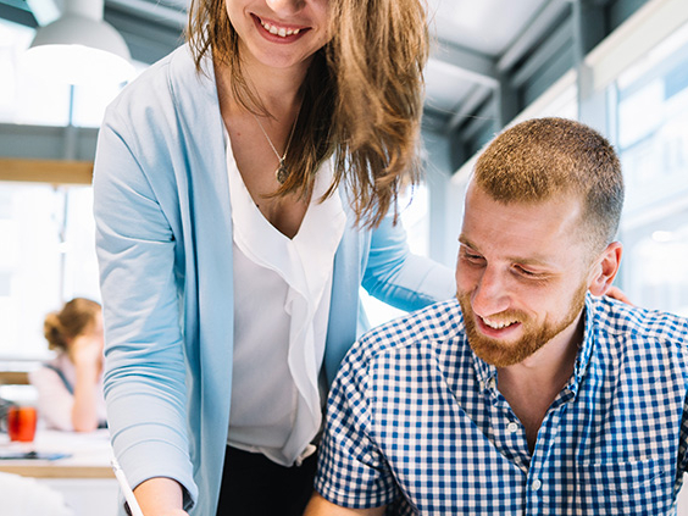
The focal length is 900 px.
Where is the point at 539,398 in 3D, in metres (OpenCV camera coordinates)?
(0.29, 0.20, 1.30)

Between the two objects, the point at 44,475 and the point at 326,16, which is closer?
the point at 326,16

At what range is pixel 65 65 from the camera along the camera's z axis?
4191 millimetres

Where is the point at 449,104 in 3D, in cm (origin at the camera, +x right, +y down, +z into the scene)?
(83, -121, 706)

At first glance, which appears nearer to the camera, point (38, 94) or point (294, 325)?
point (294, 325)

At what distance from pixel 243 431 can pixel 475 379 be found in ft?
1.18

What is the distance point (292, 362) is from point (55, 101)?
271 inches

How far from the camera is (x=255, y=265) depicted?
49.3 inches

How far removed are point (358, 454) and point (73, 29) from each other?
3378 mm

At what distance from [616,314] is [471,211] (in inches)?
11.9

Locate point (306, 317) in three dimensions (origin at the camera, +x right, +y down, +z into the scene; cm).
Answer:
(-5, 8, 127)

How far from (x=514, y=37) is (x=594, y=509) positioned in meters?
4.76

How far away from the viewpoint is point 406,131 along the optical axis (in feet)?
3.00

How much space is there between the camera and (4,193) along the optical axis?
7.54 metres

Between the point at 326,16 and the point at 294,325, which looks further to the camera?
the point at 294,325

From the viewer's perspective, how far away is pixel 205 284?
1.19 metres

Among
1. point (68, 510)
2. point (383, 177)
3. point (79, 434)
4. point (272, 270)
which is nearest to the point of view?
point (383, 177)

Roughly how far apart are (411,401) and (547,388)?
0.20m

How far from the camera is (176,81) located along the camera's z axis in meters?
1.17

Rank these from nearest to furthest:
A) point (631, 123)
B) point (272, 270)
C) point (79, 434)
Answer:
1. point (272, 270)
2. point (79, 434)
3. point (631, 123)

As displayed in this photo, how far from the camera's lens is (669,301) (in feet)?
12.7

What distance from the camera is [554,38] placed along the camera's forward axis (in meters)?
5.12

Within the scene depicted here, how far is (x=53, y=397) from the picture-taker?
154 inches
